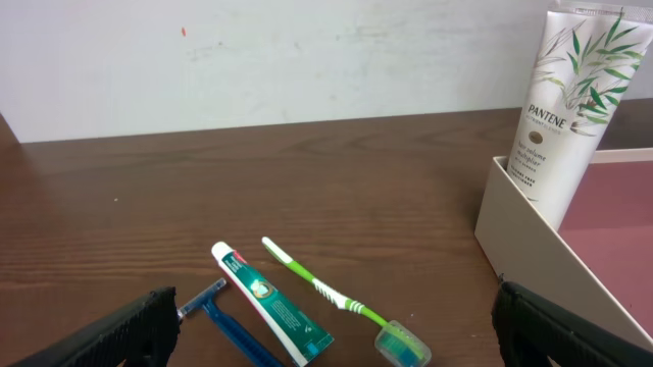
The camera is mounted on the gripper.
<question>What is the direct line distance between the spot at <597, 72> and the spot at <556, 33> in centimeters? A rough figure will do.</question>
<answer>4</answer>
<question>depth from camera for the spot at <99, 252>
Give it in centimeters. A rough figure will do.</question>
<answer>36</answer>
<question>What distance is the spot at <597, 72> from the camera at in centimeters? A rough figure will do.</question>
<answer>20</answer>
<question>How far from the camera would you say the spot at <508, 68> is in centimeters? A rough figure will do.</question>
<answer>57</answer>
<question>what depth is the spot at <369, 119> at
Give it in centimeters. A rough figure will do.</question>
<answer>61</answer>
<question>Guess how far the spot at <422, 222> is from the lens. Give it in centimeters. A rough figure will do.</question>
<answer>37</answer>
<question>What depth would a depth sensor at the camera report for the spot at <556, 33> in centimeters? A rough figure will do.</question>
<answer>21</answer>
